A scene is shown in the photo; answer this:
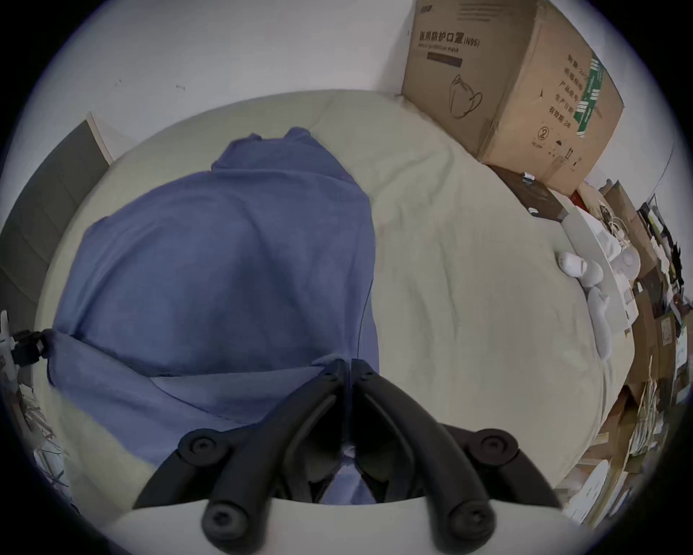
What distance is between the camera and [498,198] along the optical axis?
0.909 feet

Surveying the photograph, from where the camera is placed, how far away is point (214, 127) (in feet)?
1.276

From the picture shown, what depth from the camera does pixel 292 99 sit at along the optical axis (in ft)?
1.591

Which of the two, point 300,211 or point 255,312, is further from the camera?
point 300,211

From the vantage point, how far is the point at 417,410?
0.062 metres

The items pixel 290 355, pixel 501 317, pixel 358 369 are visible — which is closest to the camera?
pixel 358 369

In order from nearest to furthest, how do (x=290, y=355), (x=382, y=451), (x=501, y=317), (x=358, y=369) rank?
(x=382, y=451) < (x=358, y=369) < (x=290, y=355) < (x=501, y=317)

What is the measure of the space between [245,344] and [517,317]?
276mm

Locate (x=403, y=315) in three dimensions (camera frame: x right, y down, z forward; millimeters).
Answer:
(49, 33, 170)

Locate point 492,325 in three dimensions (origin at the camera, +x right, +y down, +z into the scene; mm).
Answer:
(146, 48, 169)

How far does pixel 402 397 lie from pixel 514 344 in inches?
7.04

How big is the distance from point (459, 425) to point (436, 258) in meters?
0.162

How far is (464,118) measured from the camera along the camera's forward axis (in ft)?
1.141

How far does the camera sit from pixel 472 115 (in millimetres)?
319

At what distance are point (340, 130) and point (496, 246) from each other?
347mm

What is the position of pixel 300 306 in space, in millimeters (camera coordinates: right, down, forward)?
(-38, 24, 167)

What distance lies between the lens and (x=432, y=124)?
0.426m

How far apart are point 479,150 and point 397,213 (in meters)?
0.335

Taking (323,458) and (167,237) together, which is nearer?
(323,458)

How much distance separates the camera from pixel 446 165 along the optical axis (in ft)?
0.999

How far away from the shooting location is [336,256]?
0.191 m

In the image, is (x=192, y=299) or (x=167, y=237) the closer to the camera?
(x=192, y=299)

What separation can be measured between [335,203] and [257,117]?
0.444 m
